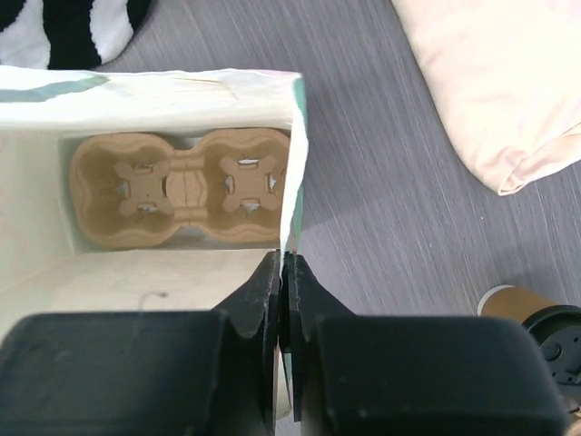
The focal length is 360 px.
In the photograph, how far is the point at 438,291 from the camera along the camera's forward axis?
411 mm

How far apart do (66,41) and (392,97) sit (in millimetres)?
313

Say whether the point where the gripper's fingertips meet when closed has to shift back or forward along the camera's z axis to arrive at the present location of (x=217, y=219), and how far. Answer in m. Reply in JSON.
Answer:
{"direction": "forward", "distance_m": 0.193}

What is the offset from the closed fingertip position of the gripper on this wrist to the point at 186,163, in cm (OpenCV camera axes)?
(-9.4, -6.8, 17.6)

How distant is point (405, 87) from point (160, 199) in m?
0.272

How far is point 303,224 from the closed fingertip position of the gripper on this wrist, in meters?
0.242

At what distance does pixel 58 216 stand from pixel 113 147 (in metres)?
0.076

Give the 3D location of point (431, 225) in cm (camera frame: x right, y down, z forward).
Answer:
(15.5, 0.9, 39.4)

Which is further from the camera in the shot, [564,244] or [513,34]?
[564,244]

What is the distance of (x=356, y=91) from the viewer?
363mm

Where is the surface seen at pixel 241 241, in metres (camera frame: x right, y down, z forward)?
(-0.049, 0.023, 0.346)

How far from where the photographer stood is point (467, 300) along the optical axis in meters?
0.414

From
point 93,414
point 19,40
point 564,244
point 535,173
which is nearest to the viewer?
point 93,414

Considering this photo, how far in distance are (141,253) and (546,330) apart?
0.378 m

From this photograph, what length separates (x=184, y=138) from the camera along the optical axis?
0.337 m

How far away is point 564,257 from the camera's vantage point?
405mm

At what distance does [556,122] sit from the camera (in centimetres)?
35.3

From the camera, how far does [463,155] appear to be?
0.368 metres

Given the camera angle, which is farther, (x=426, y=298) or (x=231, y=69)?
(x=426, y=298)

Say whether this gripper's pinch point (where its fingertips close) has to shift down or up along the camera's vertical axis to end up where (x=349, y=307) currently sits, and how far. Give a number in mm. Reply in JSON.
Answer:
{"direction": "down", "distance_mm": 86}

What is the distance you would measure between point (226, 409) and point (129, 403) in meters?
0.015

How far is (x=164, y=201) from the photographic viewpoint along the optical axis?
0.348 m

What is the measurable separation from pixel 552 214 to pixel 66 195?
501 mm

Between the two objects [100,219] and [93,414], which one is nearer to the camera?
[93,414]

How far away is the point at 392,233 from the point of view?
396mm

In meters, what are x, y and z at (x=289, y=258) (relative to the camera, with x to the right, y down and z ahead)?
(-0.001, 0.015, 0.132)

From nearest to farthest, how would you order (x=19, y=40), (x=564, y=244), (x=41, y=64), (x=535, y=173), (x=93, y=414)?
(x=93, y=414)
(x=19, y=40)
(x=41, y=64)
(x=535, y=173)
(x=564, y=244)
